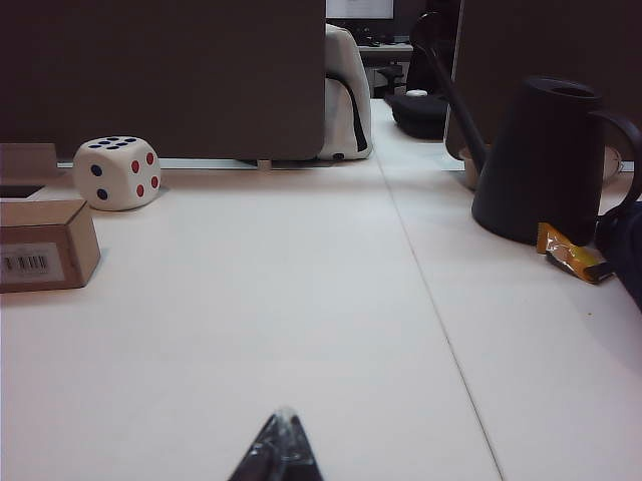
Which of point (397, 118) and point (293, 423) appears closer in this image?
point (293, 423)

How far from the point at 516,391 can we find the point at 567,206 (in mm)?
269

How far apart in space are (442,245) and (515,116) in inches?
6.54

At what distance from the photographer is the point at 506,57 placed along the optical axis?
66.5 cm

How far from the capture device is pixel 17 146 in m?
0.696

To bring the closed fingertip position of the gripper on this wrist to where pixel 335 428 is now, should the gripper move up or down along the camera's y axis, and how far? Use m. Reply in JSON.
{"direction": "down", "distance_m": 0.084}

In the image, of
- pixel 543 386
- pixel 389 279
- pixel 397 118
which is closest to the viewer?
pixel 543 386

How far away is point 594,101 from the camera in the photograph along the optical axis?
0.481 meters

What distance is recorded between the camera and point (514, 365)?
0.348 m

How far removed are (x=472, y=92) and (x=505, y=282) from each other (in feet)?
1.159

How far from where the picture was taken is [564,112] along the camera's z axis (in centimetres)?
48.4

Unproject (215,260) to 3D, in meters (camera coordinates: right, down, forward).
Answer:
(-0.120, 0.023, 0.489)

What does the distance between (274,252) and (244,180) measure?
252 mm

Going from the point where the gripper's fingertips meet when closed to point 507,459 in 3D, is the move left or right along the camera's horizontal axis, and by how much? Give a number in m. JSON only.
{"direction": "right", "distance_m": 0.117}

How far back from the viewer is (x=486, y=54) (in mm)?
665

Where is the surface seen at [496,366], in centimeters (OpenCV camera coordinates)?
(12.8, 9.6, 34.7)

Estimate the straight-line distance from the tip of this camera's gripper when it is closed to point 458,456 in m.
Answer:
0.221

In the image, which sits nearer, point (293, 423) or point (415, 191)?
point (293, 423)

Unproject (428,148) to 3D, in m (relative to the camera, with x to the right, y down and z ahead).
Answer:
(0.202, -0.179, 0.904)

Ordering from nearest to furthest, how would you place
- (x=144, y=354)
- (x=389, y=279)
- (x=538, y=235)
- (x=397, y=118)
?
(x=144, y=354)
(x=389, y=279)
(x=538, y=235)
(x=397, y=118)

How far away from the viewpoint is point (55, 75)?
2.243 feet

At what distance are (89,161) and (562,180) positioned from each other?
563mm

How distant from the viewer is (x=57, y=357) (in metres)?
0.350

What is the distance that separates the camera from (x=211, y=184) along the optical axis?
2.306ft

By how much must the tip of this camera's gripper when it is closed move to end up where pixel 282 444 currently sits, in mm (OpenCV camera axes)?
(-18, 89, 185)

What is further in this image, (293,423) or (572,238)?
(572,238)

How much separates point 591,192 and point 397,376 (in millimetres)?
337
